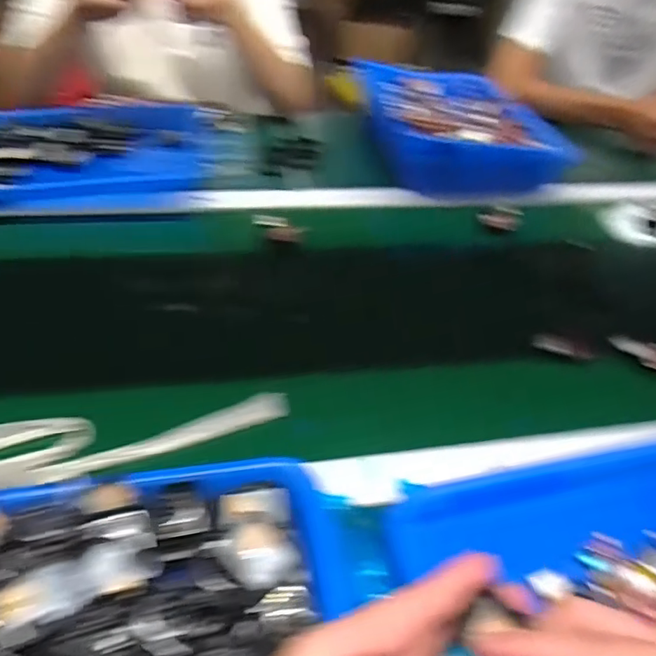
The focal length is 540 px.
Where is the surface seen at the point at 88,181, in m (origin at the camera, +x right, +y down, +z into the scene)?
(-0.312, -0.191, 0.704)

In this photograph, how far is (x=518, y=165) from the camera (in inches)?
28.54

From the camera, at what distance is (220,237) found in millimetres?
753

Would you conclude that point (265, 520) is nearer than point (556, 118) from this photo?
Yes

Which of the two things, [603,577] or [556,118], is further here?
[556,118]

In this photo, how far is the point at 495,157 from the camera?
0.701 metres

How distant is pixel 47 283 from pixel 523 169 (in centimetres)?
78.1

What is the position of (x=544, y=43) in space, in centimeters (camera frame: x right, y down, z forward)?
(42.2, -55.7, 105.6)

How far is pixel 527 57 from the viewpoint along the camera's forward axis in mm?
1086

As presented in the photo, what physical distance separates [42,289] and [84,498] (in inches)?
26.69

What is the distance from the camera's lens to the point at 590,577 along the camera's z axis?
0.375 m

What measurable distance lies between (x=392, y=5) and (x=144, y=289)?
6.632ft

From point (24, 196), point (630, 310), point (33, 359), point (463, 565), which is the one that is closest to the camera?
point (463, 565)

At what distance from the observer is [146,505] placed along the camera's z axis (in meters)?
0.366

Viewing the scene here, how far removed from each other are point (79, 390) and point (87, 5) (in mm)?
614

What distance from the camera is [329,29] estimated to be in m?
2.507

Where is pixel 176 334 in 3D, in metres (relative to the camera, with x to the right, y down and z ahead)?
(-0.294, 0.013, 1.051)

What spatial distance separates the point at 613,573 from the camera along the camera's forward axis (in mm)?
375

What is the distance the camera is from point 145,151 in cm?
73.9

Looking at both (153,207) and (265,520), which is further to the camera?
(153,207)

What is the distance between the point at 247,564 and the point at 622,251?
136.8 cm

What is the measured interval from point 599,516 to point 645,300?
3.999ft

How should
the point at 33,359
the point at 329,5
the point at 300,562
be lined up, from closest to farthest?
the point at 300,562 → the point at 33,359 → the point at 329,5
